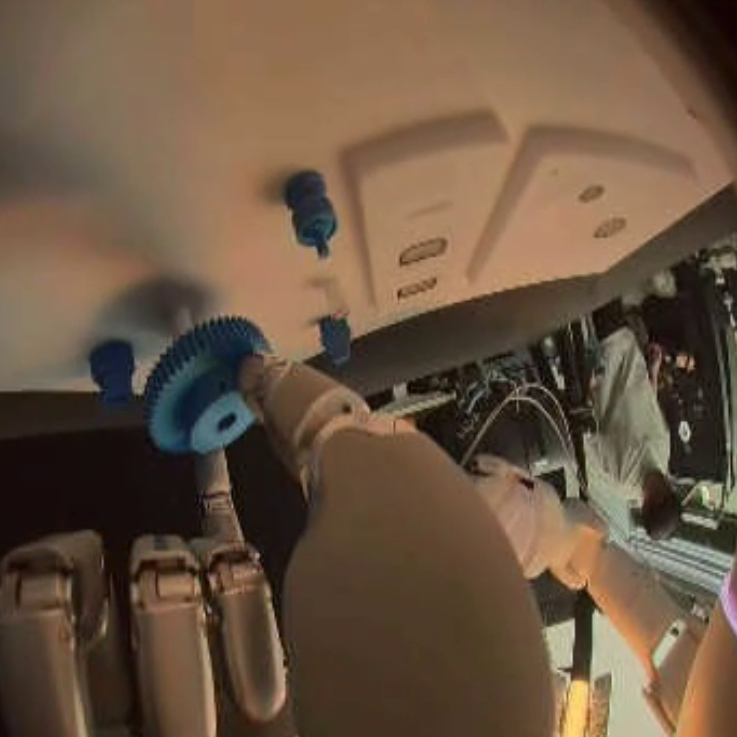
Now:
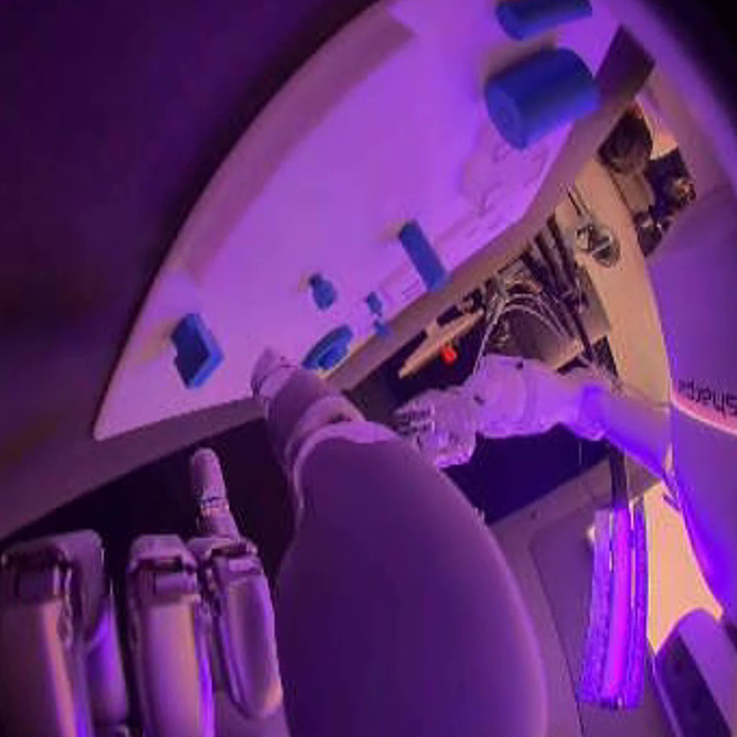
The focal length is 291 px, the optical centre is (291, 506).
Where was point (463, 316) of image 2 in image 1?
[435, 393]
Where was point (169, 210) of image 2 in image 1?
out of view
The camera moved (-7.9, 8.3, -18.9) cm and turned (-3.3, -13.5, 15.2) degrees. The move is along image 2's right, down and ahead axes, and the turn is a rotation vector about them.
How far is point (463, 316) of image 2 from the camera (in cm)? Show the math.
Match in image 1: (435, 393)
Lens distortion: too large to triangulate
Depth ≈ 133.4 cm
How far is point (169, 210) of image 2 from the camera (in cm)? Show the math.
Match in image 1: out of view, so can't triangulate
Depth ≈ 7.6 cm
